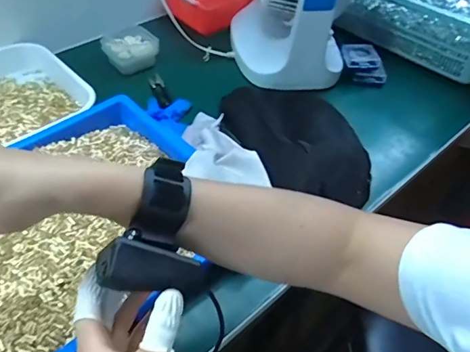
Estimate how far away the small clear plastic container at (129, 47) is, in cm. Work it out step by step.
Edges: (107, 58), (159, 40)
Actual size ≈ 9.6 cm
Size in the image = √((159 - 107)² + (58 - 40)²) = 55 px
Focal length ≈ 410 px
Distance = focal length × actual size / size in the image = 410 × 9.6 / 55 = 71.6 cm
